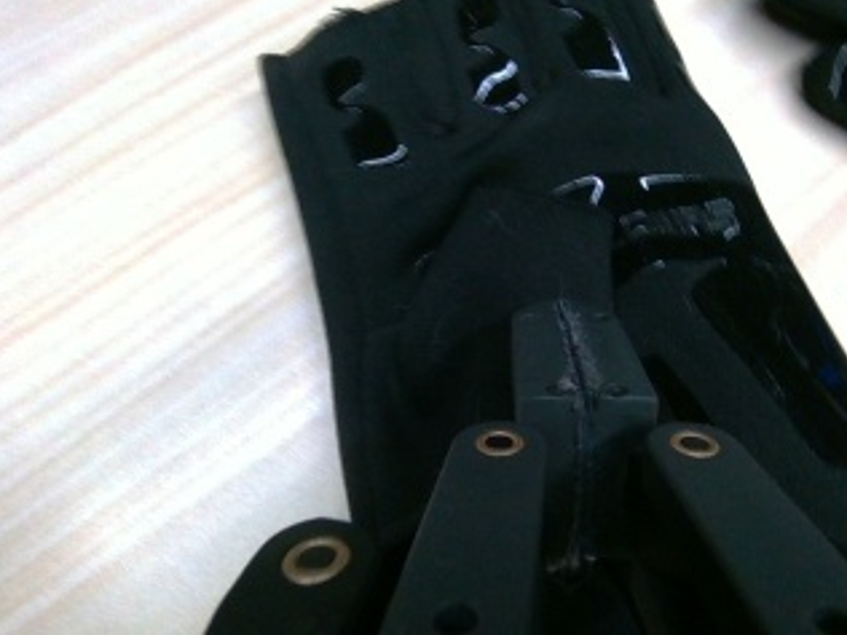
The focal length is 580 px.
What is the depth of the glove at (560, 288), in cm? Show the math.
Actual span: about 8.9 cm
Opposite edges: (330, 335), (782, 244)
Apparent span = sqrt((782 - 330)^2 + (335 - 244)^2) = 461 px
Distance = focal length * actual span / apparent span = 580 * 8.9 / 461 = 11.2 cm
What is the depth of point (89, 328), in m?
0.12
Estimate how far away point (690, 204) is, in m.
0.12
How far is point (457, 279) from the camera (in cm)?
10.3
